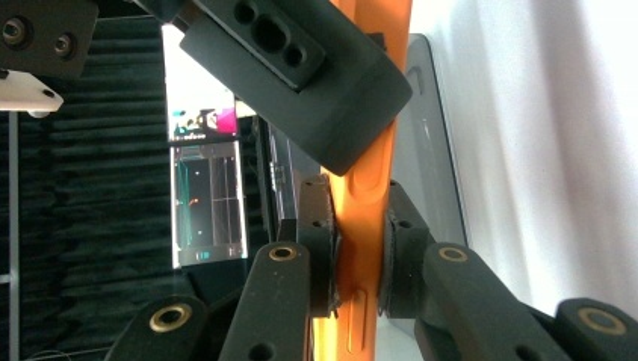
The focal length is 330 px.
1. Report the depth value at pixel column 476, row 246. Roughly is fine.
19 centimetres.
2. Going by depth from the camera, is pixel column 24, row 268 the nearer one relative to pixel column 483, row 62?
No.
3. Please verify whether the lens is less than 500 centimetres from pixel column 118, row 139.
Yes.
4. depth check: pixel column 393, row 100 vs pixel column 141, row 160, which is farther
Pixel column 141, row 160.
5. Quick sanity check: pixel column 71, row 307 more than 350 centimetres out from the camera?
No.
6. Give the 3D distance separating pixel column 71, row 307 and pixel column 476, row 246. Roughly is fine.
261 centimetres.
